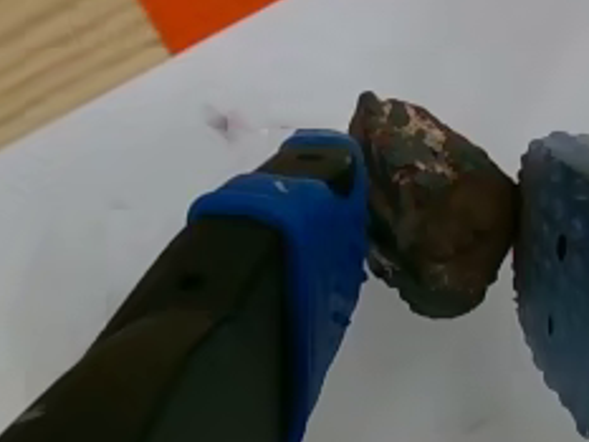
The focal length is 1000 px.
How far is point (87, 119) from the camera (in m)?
0.15
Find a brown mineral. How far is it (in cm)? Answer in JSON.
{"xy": [431, 208], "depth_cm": 14.1}
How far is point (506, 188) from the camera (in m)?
0.14
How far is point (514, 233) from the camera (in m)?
0.15
